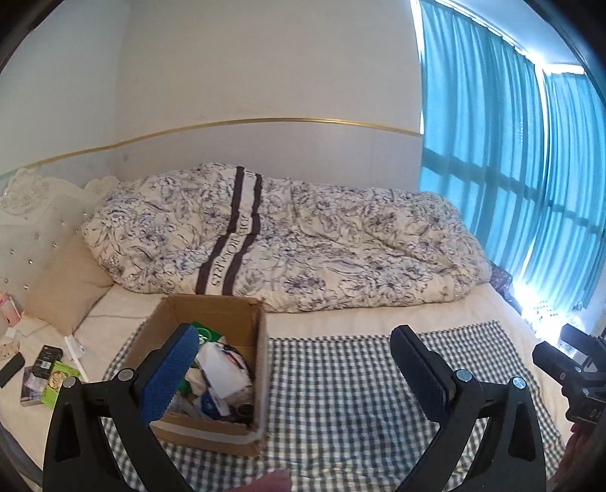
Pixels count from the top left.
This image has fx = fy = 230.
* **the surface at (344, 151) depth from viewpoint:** 47 inches
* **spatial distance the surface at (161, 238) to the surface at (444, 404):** 36 inches
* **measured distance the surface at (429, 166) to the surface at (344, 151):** 24 inches
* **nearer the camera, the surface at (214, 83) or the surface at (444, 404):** the surface at (444, 404)
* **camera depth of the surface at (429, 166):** 50 inches
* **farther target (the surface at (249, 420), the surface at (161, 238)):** the surface at (161, 238)
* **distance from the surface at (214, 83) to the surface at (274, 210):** 36 inches
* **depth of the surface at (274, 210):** 39 inches
